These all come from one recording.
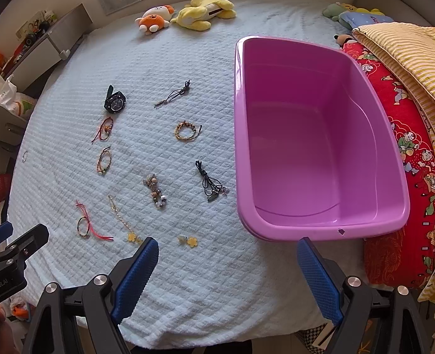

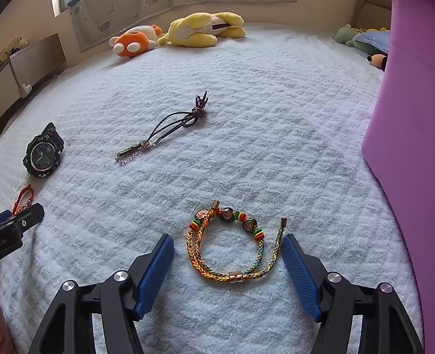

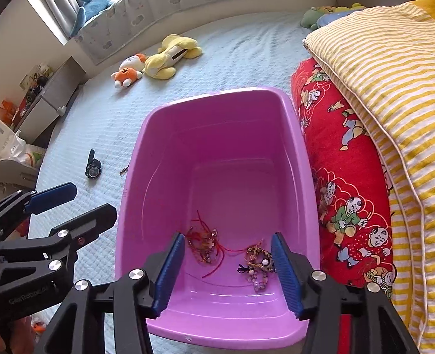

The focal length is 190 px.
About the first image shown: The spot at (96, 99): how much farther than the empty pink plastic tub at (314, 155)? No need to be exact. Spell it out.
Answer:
thirteen centimetres
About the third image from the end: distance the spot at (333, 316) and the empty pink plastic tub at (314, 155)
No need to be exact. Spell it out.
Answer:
forty centimetres
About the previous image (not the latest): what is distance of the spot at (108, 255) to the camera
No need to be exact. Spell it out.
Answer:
eleven centimetres
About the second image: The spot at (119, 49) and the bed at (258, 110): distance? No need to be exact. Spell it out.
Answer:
fifty centimetres
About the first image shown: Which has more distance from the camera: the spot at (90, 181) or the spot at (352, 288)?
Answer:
the spot at (90, 181)
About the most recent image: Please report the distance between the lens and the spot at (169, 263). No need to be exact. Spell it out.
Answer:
nine centimetres
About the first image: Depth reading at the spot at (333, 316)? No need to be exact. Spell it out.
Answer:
six centimetres
